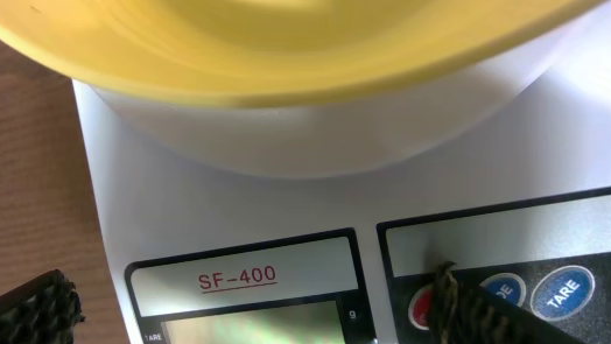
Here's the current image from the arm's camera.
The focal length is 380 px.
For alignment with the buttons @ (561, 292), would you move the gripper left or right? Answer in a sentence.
From the hand's current position, the buttons @ (561, 292) is to the right.

